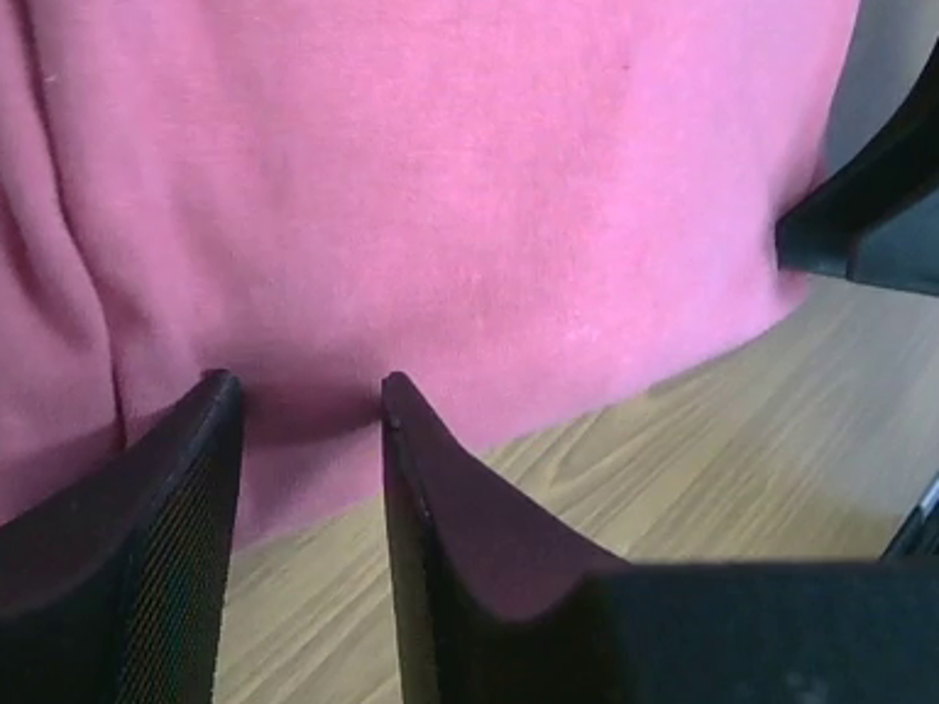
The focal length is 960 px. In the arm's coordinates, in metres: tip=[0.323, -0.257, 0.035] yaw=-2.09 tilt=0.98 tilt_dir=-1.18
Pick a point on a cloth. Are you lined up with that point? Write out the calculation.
Cloth: at (404, 11)
Going straight down, the gripper lands at: (260, 380)
Gap right in the image ≈ 0.028 m
Gap up in the image ≈ 0.060 m
Image right, in the arm's axes = (cos(yaw), sin(yaw)) = (cos(-2.09), sin(-2.09)) = (-0.496, -0.868)
Image up, in the arm's axes = (-sin(yaw), cos(yaw)) = (0.868, -0.496)
Move = gap right · image right + gap up · image up = 0.028 · (-0.496, -0.868) + 0.060 · (0.868, -0.496) = (0.038, -0.054) m
New position = tip + move = (0.323, -0.257) + (0.038, -0.054) = (0.361, -0.311) m
Distance to move = √(0.038² + (-0.054)²) = 0.066 m
Lined up (within 0.02 m)? 0.066 ≥ 0.02, so no
